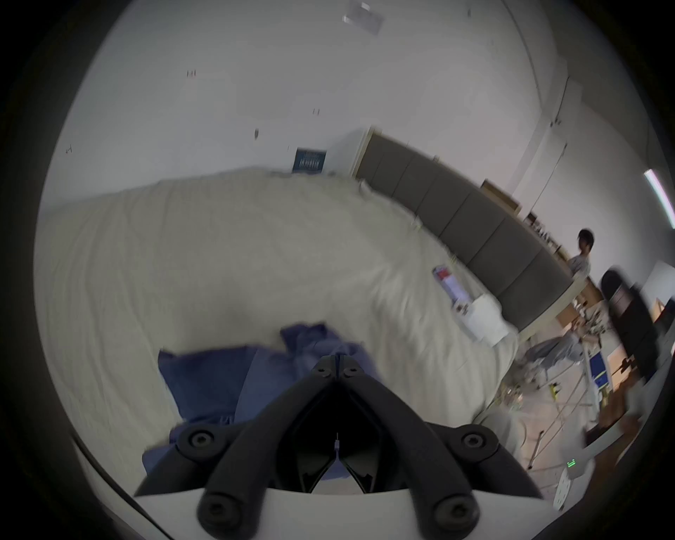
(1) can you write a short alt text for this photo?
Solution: a robot gripper reaches over a bed with a grey padded headboard and a piece of blue clothing on it.
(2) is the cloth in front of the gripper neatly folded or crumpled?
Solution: crumpled
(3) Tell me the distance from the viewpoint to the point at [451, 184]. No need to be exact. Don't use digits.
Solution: sixty-two centimetres
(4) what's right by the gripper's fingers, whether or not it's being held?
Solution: some blue fabric
